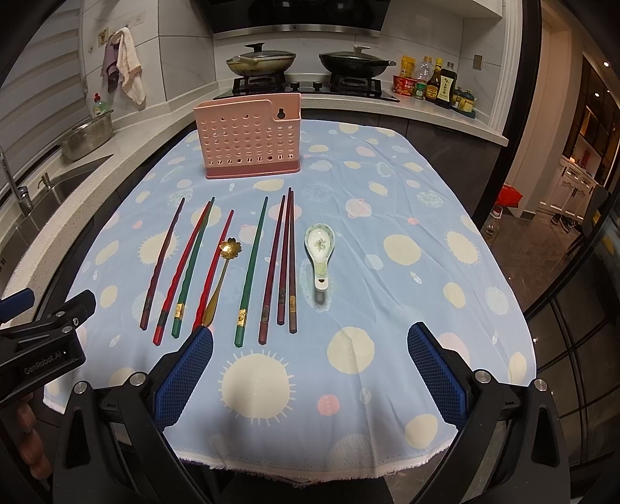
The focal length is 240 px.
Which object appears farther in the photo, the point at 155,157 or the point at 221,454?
the point at 155,157

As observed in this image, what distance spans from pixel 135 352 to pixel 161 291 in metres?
0.082

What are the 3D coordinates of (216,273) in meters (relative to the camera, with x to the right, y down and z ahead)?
(-0.112, 0.015, 0.267)

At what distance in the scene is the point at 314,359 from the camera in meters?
0.205

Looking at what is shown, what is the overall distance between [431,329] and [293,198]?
270mm

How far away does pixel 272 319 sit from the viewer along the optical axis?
232mm

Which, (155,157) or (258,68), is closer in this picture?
(155,157)

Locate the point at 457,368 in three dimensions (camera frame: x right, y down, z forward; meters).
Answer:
(0.054, 0.040, 0.070)

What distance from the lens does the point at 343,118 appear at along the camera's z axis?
0.757m

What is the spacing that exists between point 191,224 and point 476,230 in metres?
0.466

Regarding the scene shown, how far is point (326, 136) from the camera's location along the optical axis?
0.549 metres

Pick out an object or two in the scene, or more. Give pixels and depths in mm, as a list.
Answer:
- gold spoon (221, 279): 262 mm
- ceramic spoon (321, 252): 290 mm
- pink holder (248, 136): 359 mm
- spotted tablecloth (407, 295): 253 mm
- chopsticks (251, 268): 271 mm

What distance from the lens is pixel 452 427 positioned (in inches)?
6.05

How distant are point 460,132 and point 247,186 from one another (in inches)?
35.58

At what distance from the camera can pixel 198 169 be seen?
17.20 inches

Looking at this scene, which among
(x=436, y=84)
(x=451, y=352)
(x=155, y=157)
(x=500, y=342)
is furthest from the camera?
(x=436, y=84)

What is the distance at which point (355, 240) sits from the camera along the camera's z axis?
0.308 metres

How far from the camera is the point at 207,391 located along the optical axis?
0.177 m
